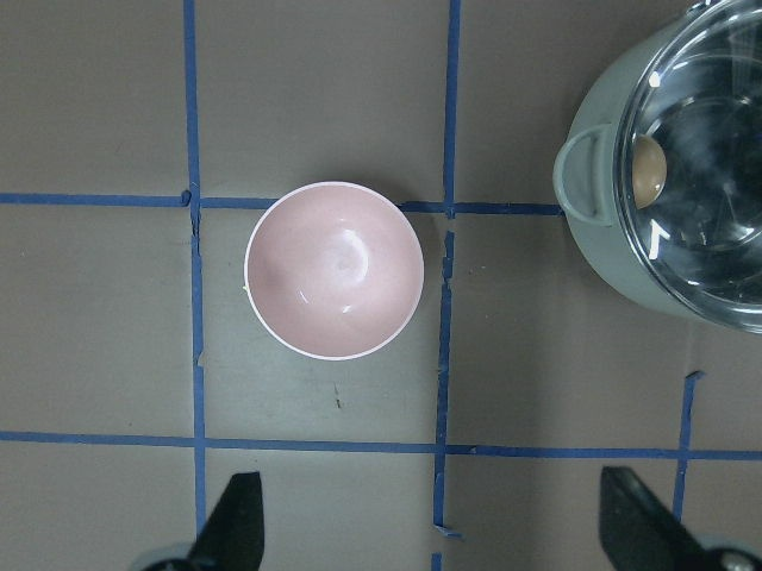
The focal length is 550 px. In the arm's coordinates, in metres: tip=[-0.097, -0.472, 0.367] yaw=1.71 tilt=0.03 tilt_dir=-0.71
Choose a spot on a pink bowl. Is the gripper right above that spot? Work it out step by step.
Pink bowl: pixel (335, 258)
Spot straight below the gripper: (406, 310)
Error right in the picture ~ -0.065 m
Error up in the picture ~ 0.040 m
Picture right, in the arm's axes = (cos(yaw), sin(yaw)) = (cos(1.71), sin(1.71)) = (-0.139, 0.990)
Picture up, in the arm's axes = (-sin(yaw), cos(yaw)) = (-0.990, -0.139)
Move = error right * picture right + error up * picture up = -0.065 * (-0.139, 0.990) + 0.040 * (-0.990, -0.139) = (-0.031, -0.070) m
Goal = tip + move = (-0.097, -0.472) + (-0.031, -0.070) = (-0.128, -0.542) m
Distance to move = sqrt((-0.031)**2 + (-0.070)**2) = 0.077 m
Lined up (within 0.02 m)? 0.077 >= 0.02, so no
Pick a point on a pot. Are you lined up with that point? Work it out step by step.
Pot: pixel (657, 171)
Spot straight below the gripper: (406, 310)
Error right in the picture ~ 0.198 m
Error up in the picture ~ 0.113 m
Picture right, in the arm's axes = (cos(yaw), sin(yaw)) = (cos(1.71), sin(1.71)) = (-0.139, 0.990)
Picture up, in the arm's axes = (-sin(yaw), cos(yaw)) = (-0.990, -0.139)
Move = error right * picture right + error up * picture up = 0.198 * (-0.139, 0.990) + 0.113 * (-0.990, -0.139) = (-0.139, 0.180) m
Goal = tip + move = (-0.097, -0.472) + (-0.139, 0.180) = (-0.236, -0.292) m
Distance to move = sqrt((-0.139)**2 + 0.180**2) = 0.227 m
Lined up (within 0.02 m)? 0.227 >= 0.02, so no
